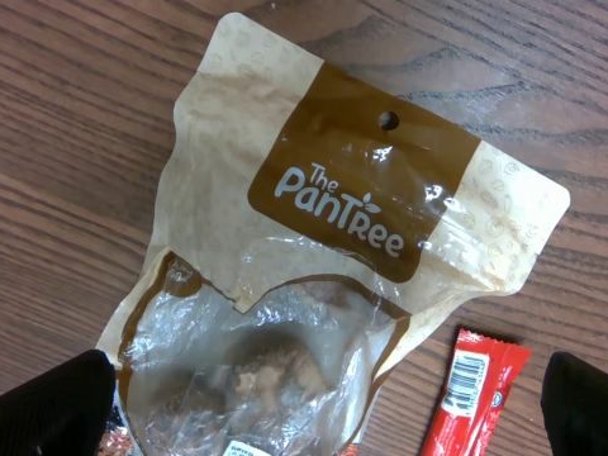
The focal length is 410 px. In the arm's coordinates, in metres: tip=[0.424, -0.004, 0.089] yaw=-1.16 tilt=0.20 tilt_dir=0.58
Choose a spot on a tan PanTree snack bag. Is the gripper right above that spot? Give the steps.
Tan PanTree snack bag: pixel (348, 217)
Where the gripper would land: (326, 272)
Gap right in the image ≈ 0.009 m
Gap up in the image ≈ 0.022 m
Image right, in the arm's axes = (cos(yaw), sin(yaw)) = (cos(-1.16), sin(-1.16)) = (0.399, -0.917)
Image up, in the arm's axes = (-sin(yaw), cos(yaw)) = (0.917, 0.399)
Move = gap right · image right + gap up · image up = 0.009 · (0.399, -0.917) + 0.022 · (0.917, 0.399) = (0.024, 0.001) m
Target = tip + move = (0.424, -0.004) + (0.024, 0.001) = (0.448, -0.003) m
Distance to move = √(0.024² + 0.001²) = 0.024 m
Lined up (within 0.02 m)? 0.024 ≥ 0.02, so no
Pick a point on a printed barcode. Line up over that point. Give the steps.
Printed barcode: pixel (469, 366)
Where the gripper would land: (326, 272)
Gap right in the image ≈ 0.065 m
Gap up in the image ≈ -0.053 m
Image right, in the arm's axes = (cos(yaw), sin(yaw)) = (cos(-1.16), sin(-1.16)) = (0.399, -0.917)
Image up, in the arm's axes = (-sin(yaw), cos(yaw)) = (0.917, 0.399)
Move = gap right · image right + gap up · image up = 0.065 · (0.399, -0.917) + (-0.053) · (0.917, 0.399) = (-0.023, -0.081) m
Target = tip + move = (0.424, -0.004) + (-0.023, -0.081) = (0.401, -0.085) m
Distance to move = √((-0.023)² + (-0.081)²) = 0.084 m
Lined up already (within 0.02 m)? 0.084 ≥ 0.02, so no
